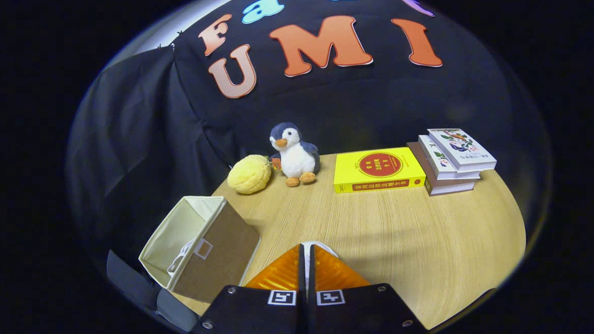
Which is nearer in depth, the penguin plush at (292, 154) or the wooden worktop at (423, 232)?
Should be the wooden worktop.
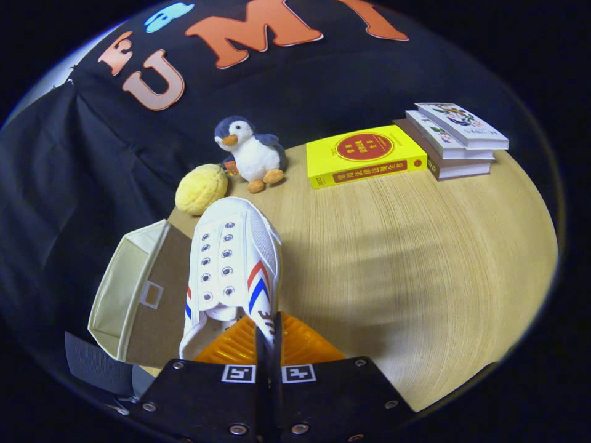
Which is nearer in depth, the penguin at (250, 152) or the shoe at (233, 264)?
Should be the shoe.
